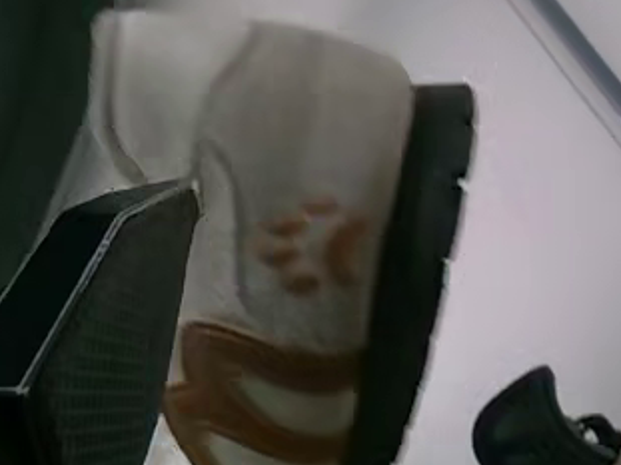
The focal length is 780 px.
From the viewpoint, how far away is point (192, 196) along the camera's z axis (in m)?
0.112

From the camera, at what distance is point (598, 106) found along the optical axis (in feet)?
2.991

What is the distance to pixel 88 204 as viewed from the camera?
0.296 ft

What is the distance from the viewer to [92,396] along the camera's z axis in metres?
0.076
